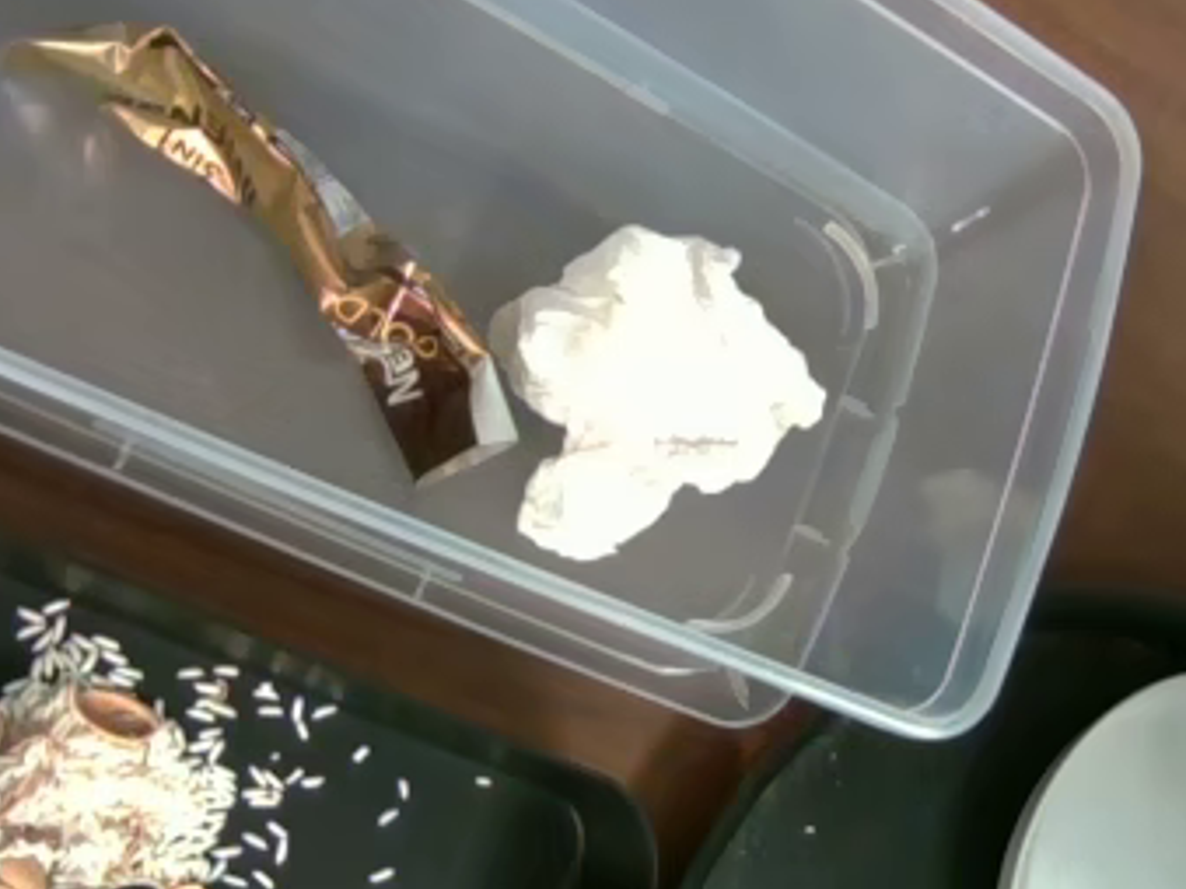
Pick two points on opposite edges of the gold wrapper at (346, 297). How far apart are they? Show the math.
Actual size ≈ 14.0 cm
Edge pixels: (85, 29), (495, 450)
Size in the image = √((495 - 85)² + (450 - 29)²) = 588 px
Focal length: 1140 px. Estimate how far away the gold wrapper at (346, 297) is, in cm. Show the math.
Depth = focal length × actual size / size in the image = 1140 × 14.0 / 588 = 27.1 cm
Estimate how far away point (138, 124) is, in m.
0.30
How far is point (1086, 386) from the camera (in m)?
0.30
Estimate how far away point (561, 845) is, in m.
0.34
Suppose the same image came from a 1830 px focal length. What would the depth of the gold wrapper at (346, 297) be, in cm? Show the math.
Depth = focal length × actual size / size in the image = 1830 × 14.0 / 588 = 43.6 cm
